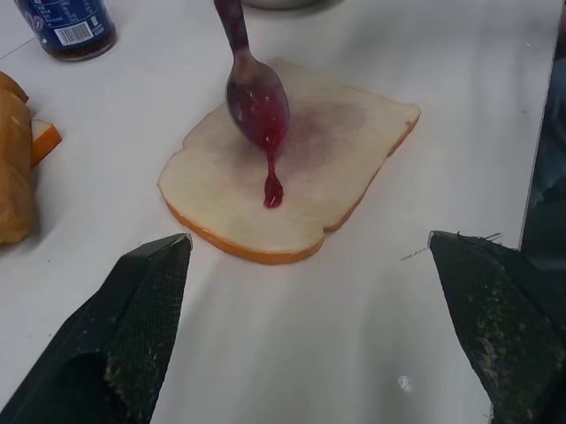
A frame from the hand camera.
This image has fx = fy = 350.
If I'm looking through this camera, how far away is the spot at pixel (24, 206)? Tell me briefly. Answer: That's 0.173 m.
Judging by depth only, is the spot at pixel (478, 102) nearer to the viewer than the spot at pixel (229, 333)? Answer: No.
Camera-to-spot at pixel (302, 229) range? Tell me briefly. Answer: That's 0.166 m.
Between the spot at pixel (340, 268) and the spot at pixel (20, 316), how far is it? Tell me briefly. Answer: The distance is about 0.147 m.
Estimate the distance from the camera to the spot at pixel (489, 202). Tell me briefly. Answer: 0.178 m.
